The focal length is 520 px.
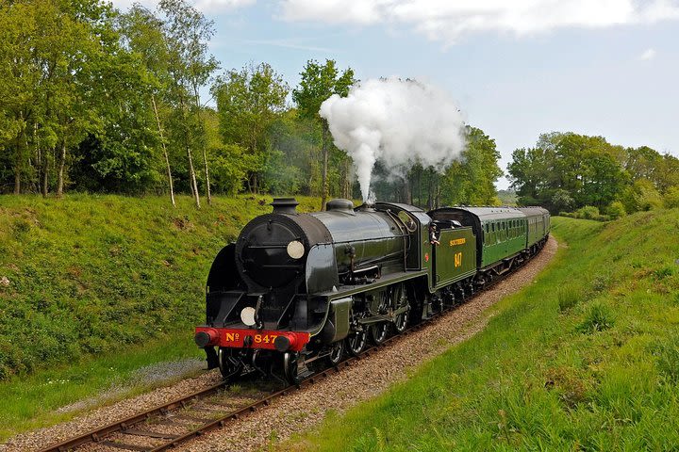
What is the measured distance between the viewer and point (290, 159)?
132ft

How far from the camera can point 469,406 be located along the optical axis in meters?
5.88

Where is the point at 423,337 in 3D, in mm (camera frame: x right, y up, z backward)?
(1992, -2637, -12203)

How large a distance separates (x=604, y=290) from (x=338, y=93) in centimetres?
1496

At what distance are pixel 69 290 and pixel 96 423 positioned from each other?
6.94m

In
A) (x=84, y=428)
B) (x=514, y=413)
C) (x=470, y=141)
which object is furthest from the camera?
(x=470, y=141)

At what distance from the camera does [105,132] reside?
18906 mm

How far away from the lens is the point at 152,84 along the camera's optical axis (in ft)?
63.4

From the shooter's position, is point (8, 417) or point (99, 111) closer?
point (8, 417)

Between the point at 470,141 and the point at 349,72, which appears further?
the point at 470,141

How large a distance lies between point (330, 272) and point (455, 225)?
7.75 meters

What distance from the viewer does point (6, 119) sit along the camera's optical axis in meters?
14.5

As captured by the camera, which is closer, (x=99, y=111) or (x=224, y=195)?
(x=99, y=111)

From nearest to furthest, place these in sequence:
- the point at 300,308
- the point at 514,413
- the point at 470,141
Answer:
1. the point at 514,413
2. the point at 300,308
3. the point at 470,141

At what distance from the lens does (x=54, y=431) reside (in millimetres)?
7191

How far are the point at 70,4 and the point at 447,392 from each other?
17696 millimetres

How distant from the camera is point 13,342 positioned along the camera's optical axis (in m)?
10.6

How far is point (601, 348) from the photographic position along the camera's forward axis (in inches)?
263

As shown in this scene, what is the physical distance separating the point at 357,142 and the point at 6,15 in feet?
33.6

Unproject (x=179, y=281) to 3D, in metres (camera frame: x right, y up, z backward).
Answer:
(-5.23, -1.80, -16.91)

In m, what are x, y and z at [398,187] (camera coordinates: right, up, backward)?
(5.46, 3.54, -47.88)

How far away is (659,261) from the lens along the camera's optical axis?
1262 cm

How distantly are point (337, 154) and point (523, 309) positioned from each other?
85.7 feet
